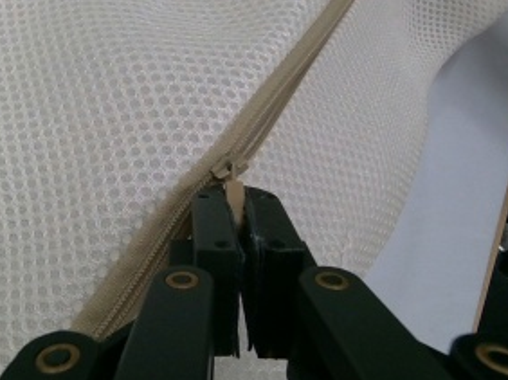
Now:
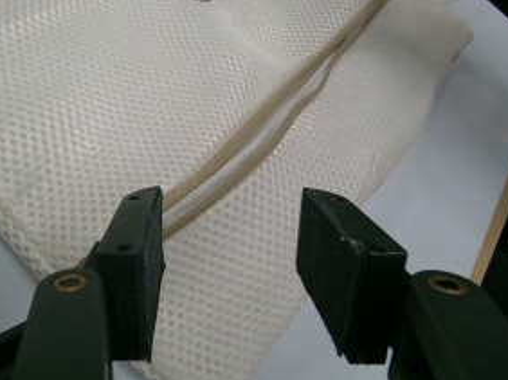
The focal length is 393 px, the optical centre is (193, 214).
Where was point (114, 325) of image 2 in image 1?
on the gripper
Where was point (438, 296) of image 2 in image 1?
on the gripper
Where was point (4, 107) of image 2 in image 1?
out of view
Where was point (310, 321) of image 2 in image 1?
out of view
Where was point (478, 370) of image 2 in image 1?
on the gripper
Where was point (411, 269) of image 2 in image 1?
hidden
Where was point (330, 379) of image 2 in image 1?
out of view
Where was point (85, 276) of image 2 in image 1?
on the gripper
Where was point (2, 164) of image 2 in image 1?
out of view
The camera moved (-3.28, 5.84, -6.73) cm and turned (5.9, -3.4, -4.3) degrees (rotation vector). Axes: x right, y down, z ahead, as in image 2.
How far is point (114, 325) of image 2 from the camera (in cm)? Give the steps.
Match in image 1: it moves with the camera, so can't triangulate
Estimated depth ≈ 7.9 cm
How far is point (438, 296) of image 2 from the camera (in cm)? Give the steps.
Match in image 1: it moves with the camera, so can't triangulate
Estimated depth ≈ 6.7 cm
